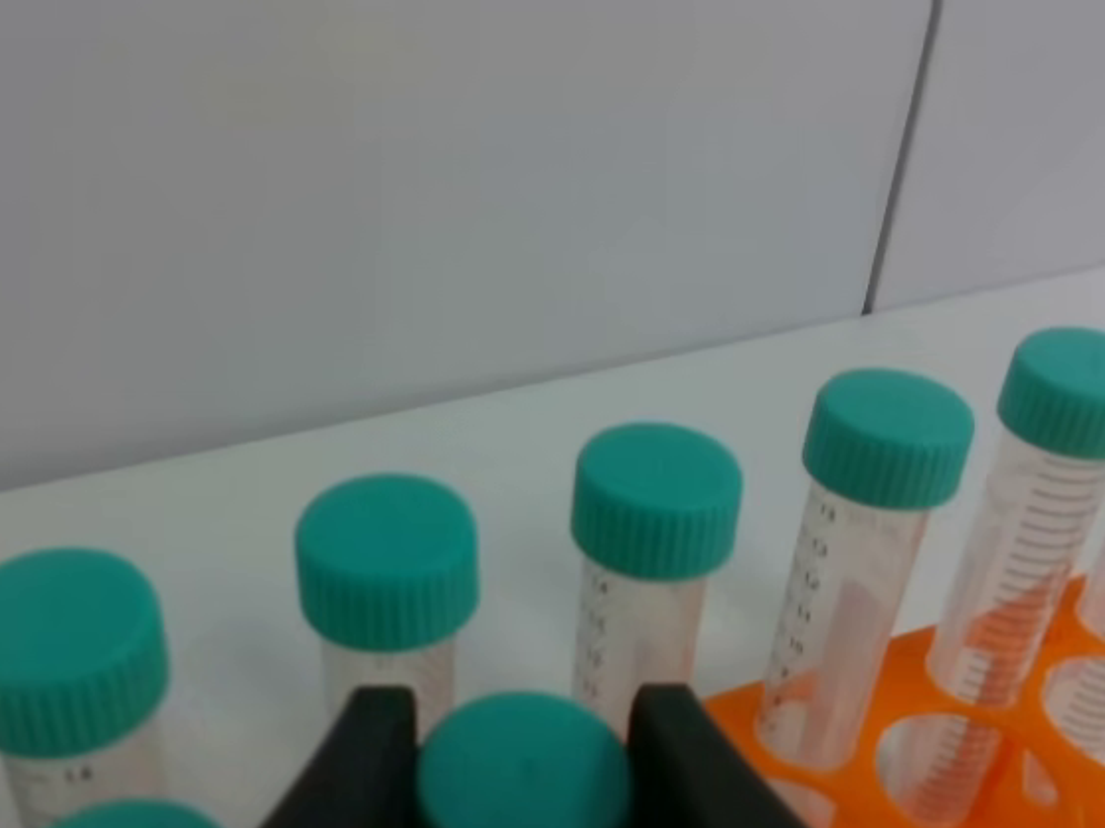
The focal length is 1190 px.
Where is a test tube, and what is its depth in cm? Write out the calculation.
Location: (524, 807)
Opposite edges: (420, 820), (629, 820)
Apparent span = 629 - 420 = 209 px
Actual span ≈ 1.8 cm
Depth = focal length * actual span / apparent span = 1190 * 1.8 / 209 = 10.2 cm
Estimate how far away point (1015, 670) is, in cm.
20.6
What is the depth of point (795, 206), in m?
0.408
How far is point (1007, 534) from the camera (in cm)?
19.1
